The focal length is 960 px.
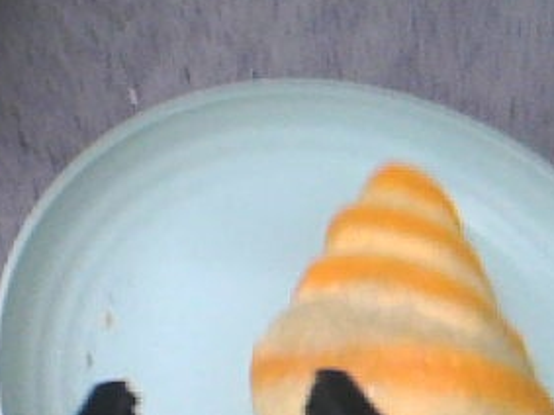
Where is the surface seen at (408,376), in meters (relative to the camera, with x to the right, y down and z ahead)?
(0.033, 0.043, 0.244)

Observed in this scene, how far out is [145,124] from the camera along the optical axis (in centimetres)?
31.2

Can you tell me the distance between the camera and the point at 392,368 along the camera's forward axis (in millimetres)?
246

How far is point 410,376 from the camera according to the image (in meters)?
0.244

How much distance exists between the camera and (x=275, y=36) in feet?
1.273

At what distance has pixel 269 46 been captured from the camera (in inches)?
15.10

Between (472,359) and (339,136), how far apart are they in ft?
0.384

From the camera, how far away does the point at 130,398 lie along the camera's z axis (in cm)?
10.8

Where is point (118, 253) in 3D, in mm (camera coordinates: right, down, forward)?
(-51, 15, 305)

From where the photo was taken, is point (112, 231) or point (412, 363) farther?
point (112, 231)

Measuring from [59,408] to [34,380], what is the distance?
0.035 feet

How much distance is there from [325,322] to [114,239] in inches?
3.28

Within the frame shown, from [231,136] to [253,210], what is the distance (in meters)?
0.028

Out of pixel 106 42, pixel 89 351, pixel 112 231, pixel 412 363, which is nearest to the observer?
pixel 412 363

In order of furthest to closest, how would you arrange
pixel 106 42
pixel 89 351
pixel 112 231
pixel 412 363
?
pixel 106 42
pixel 112 231
pixel 89 351
pixel 412 363

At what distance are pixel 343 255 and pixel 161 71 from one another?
4.95 inches

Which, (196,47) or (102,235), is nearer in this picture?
(102,235)

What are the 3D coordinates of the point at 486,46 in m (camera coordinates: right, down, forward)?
(0.087, -0.067, 0.404)

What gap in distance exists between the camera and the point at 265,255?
1.037ft

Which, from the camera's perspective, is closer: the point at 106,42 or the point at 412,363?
the point at 412,363

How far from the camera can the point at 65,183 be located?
0.292 meters

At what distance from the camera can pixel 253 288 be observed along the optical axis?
12.12 inches

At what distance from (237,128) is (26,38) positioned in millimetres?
97
